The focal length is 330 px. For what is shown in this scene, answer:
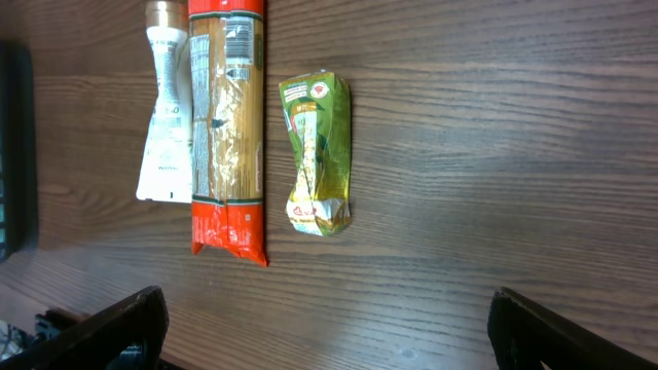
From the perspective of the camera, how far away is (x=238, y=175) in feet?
1.068

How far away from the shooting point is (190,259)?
0.402 meters

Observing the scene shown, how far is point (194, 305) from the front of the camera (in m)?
0.405

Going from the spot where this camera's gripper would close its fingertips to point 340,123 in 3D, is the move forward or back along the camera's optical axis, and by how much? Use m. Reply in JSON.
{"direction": "forward", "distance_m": 0.194}

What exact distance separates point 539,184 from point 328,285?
20.5cm

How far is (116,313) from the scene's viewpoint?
2.93 inches

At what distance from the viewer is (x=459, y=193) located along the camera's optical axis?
277mm

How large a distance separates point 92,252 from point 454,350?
1.621ft

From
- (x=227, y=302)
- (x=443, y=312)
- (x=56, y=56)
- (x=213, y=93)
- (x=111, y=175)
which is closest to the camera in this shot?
(x=443, y=312)

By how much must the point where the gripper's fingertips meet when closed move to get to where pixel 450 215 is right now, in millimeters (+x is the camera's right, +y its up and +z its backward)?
(106, 8, -186)

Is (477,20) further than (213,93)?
No

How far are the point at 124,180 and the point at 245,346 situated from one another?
266 mm

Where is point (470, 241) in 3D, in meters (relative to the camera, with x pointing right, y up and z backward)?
(0.120, -0.048, -0.276)

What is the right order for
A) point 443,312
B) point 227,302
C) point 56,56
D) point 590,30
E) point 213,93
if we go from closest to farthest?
point 590,30 < point 443,312 < point 213,93 < point 227,302 < point 56,56

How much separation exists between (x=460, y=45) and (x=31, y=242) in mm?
684

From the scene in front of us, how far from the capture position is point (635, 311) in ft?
0.770

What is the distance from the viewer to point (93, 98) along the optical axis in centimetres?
45.6

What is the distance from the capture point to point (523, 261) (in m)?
0.261

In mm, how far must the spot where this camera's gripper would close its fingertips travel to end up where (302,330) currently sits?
279

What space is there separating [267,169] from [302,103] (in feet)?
0.320

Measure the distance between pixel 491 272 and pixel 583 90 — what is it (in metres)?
0.152

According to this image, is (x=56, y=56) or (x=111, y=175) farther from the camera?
(x=56, y=56)

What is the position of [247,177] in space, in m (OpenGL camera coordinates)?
(-0.078, 0.006, -0.329)

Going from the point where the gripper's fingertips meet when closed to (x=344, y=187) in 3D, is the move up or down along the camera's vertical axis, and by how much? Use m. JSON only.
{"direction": "up", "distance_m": 0.031}

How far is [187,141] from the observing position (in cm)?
35.8

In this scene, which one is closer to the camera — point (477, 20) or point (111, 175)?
point (477, 20)

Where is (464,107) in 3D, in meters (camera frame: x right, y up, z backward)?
(0.113, 0.062, -0.271)
